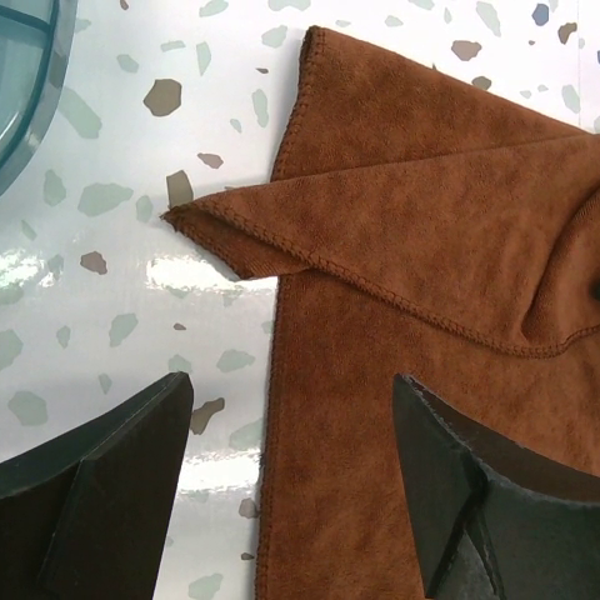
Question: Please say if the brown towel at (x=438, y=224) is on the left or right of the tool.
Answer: right

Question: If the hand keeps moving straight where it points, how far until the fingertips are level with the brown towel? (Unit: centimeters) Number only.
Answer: 11.9

